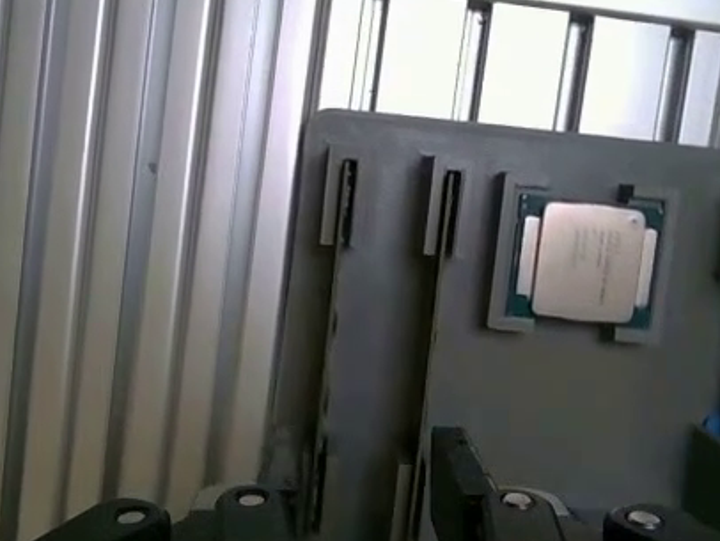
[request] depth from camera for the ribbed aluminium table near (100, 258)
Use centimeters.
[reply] 26.5
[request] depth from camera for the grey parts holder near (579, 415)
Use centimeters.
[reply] 27.7
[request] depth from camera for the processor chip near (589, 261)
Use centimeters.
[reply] 25.7
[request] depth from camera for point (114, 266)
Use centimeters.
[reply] 26.6
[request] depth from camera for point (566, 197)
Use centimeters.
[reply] 26.7
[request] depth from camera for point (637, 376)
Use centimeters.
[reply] 27.7
